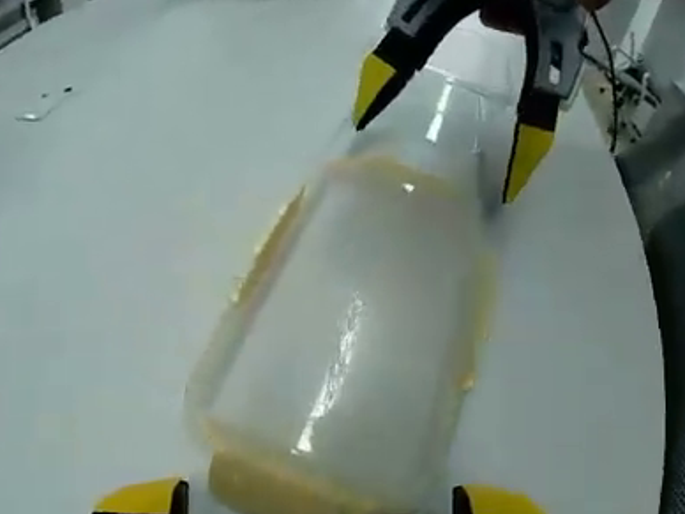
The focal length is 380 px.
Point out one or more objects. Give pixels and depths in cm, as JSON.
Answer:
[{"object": "container", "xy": [350, 345], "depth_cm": 16.3}, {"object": "table", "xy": [29, 283], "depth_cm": 16.1}]

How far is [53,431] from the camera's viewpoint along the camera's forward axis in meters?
0.117

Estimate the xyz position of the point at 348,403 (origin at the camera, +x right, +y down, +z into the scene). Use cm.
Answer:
(0.3, 6.1, 14.7)

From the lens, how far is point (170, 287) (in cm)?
17.1

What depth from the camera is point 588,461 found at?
139 mm

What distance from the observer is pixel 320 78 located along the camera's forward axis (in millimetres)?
319

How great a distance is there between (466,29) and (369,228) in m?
0.556

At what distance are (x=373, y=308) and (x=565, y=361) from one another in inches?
4.42

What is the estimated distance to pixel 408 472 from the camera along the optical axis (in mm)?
131

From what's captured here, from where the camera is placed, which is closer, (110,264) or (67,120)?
(110,264)

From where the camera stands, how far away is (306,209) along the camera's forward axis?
211 mm

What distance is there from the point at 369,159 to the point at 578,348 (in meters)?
0.177

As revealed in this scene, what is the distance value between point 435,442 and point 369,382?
3.9 centimetres

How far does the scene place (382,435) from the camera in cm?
14.0

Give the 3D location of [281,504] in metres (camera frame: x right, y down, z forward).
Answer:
(-0.022, 0.089, 0.113)

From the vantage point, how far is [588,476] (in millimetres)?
134

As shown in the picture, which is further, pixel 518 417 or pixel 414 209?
pixel 414 209
